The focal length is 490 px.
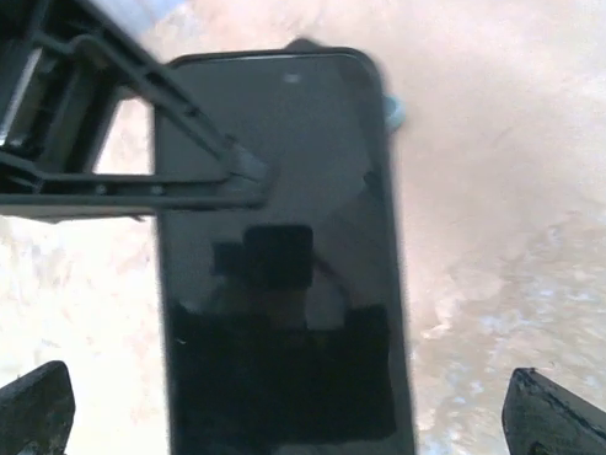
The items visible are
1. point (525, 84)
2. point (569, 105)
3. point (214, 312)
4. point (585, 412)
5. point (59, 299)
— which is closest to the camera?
point (585, 412)

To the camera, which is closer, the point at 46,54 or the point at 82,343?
the point at 46,54

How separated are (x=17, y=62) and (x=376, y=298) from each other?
11.7 centimetres

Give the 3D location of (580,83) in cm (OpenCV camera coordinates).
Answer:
(16.8, -8.8, 29.8)

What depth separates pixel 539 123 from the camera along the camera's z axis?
29.2 centimetres

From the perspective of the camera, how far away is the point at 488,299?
24.5cm

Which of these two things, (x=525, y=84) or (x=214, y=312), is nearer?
(x=214, y=312)

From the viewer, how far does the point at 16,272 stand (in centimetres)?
39.5

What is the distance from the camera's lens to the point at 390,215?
147mm

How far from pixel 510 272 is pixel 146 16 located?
0.557 metres

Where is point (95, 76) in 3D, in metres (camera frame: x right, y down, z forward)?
(-0.061, -0.044, 0.138)

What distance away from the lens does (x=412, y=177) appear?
30.3cm

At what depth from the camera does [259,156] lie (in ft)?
0.484

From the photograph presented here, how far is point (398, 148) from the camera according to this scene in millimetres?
320

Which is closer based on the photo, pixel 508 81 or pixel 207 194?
pixel 207 194

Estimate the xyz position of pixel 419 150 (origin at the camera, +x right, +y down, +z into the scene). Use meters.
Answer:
(0.075, -0.049, 0.313)

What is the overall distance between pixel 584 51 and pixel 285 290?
10.98 inches

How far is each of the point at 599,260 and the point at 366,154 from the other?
0.156 meters

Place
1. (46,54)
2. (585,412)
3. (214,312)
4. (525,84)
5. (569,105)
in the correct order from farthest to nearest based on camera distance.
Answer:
(525,84) > (569,105) > (214,312) > (46,54) > (585,412)

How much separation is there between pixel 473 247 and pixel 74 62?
0.212 metres

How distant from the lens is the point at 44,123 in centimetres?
13.0

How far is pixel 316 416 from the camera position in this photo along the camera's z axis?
143 millimetres

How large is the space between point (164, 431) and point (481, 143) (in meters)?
0.251
